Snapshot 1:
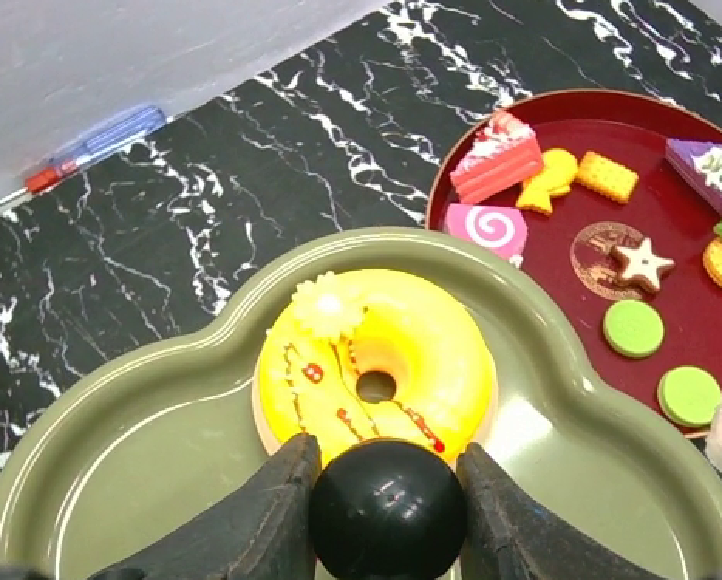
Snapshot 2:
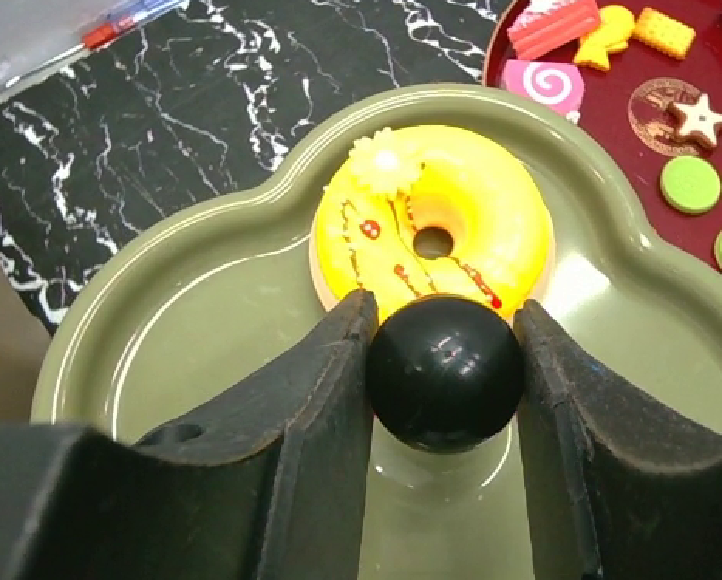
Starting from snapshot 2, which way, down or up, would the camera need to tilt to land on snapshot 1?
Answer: up
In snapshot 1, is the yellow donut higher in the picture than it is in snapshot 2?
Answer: no
